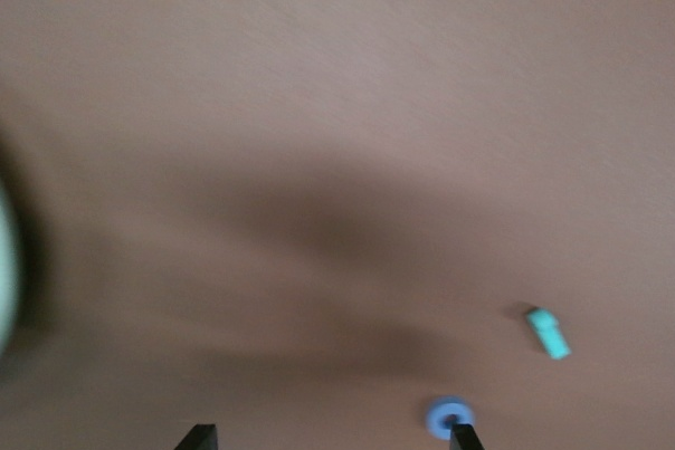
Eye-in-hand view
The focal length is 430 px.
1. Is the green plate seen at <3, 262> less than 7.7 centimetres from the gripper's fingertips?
no
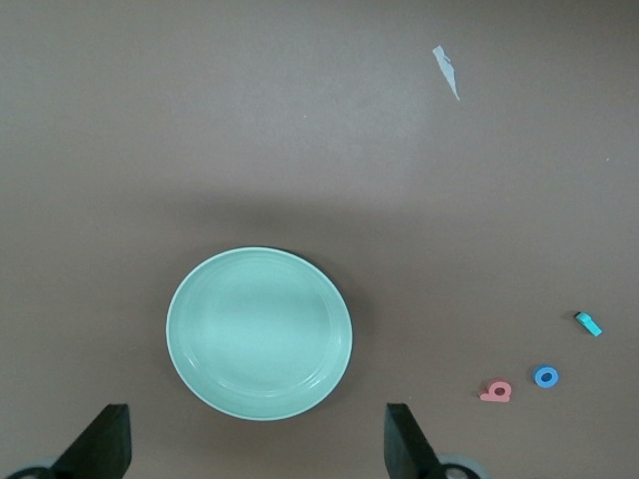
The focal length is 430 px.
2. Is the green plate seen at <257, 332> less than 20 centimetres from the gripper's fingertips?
no
